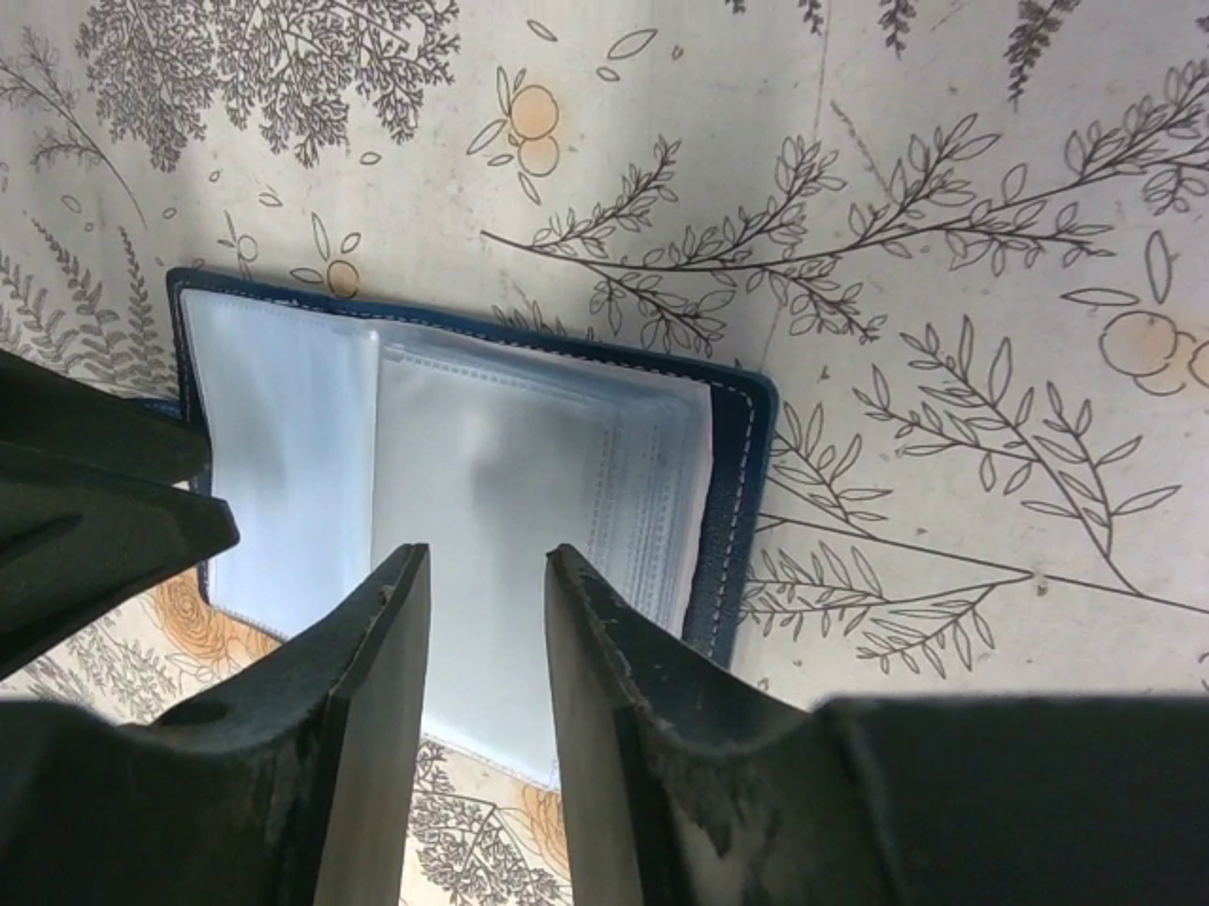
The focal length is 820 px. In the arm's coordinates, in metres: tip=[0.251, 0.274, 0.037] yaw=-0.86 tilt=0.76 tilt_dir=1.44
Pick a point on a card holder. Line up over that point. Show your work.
Card holder: pixel (601, 442)
Where the gripper would land: (560, 510)
Error right in the picture: about 0.009 m
Error up in the picture: about 0.016 m
Picture right, in the arm's axes = (cos(yaw), sin(yaw)) = (cos(-0.86), sin(-0.86)) = (0.652, -0.758)
Picture up, in the arm's axes = (-sin(yaw), cos(yaw)) = (0.758, 0.652)
Move = error right * picture right + error up * picture up = 0.009 * (0.652, -0.758) + 0.016 * (0.758, 0.652) = (0.018, 0.004) m
Target = tip + move = (0.251, 0.274) + (0.018, 0.004) = (0.269, 0.278) m
Distance to move = sqrt(0.018^2 + 0.004^2) = 0.018 m
Lined up already (within 0.02 m)? 0.018 < 0.02, so yes
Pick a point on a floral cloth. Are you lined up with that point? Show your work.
Floral cloth: pixel (919, 202)
Where the gripper would land: (560, 510)
Error right in the picture: about 0.059 m
Error up in the picture: about 0.063 m
Picture right, in the arm's axes = (cos(yaw), sin(yaw)) = (cos(-0.86), sin(-0.86)) = (0.652, -0.758)
Picture up, in the arm's axes = (-sin(yaw), cos(yaw)) = (0.758, 0.652)
Move = error right * picture right + error up * picture up = 0.059 * (0.652, -0.758) + 0.063 * (0.758, 0.652) = (0.086, -0.004) m
Target = tip + move = (0.251, 0.274) + (0.086, -0.004) = (0.337, 0.270) m
Distance to move = sqrt(0.086^2 + (-0.004)^2) = 0.086 m
Lined up (within 0.02 m)? 0.086 >= 0.02, so no
